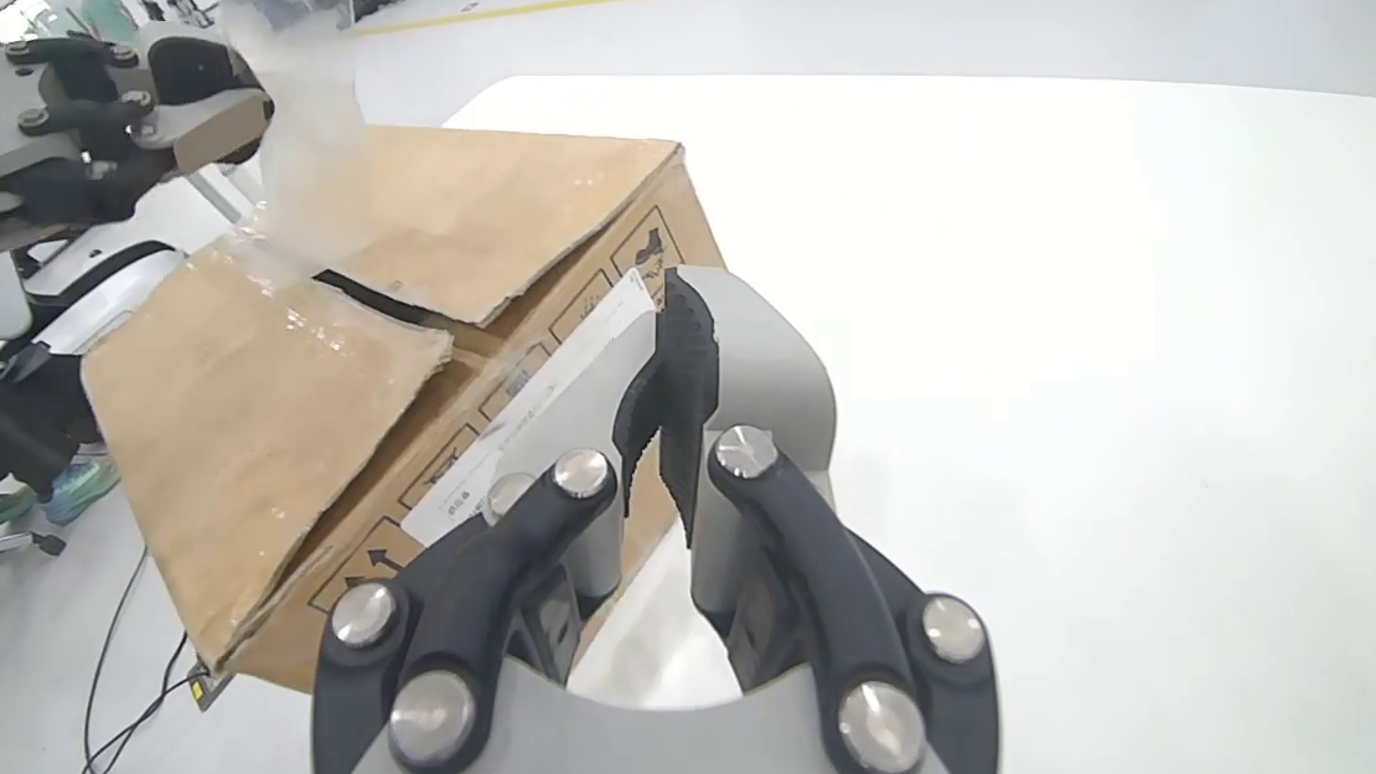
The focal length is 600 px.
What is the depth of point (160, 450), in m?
0.238
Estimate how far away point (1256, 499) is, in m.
0.225
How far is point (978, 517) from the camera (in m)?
0.266
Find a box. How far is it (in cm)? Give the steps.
Location: (277, 432)
Edge pixels: (158, 564), (571, 137)
Size in the image = √((571 - 158)² + (564 - 137)²) = 594 px
Physical size ≈ 22.8 cm
Depth = focal length · physical size / size in the image = 600 · 22.8 / 594 = 23.0 cm
